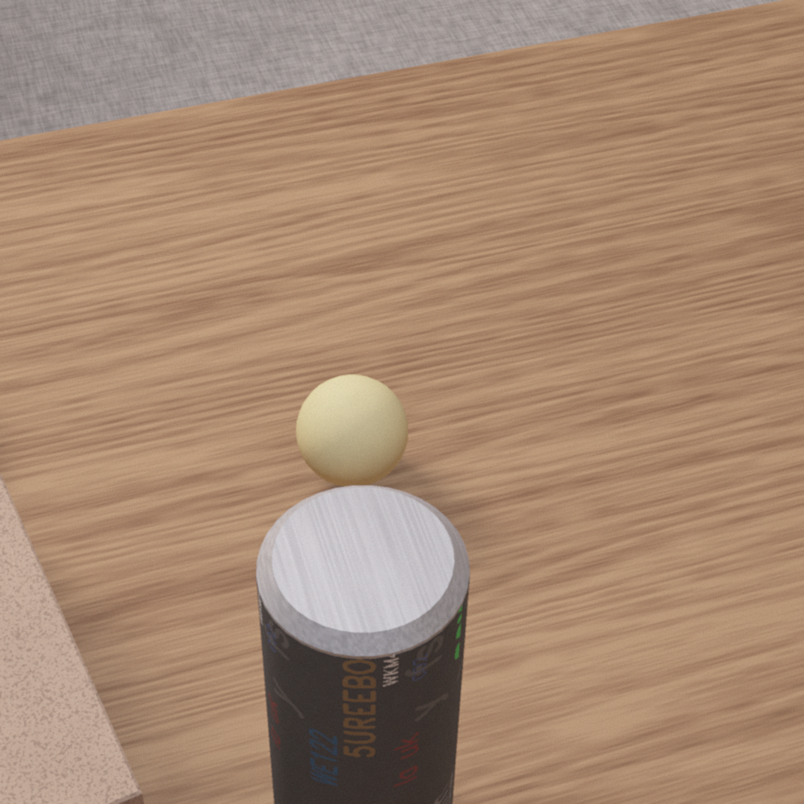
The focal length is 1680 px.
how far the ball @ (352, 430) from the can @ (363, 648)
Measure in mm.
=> 183mm.
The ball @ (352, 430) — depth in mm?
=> 576mm.
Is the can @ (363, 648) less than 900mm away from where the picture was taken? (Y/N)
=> Y.
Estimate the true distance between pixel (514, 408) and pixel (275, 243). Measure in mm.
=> 131mm.
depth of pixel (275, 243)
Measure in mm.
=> 692mm.
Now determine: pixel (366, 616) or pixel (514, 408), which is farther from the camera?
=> Pixel (514, 408).
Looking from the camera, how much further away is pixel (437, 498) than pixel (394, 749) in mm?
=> 168mm.
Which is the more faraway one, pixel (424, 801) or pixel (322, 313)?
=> Pixel (322, 313).
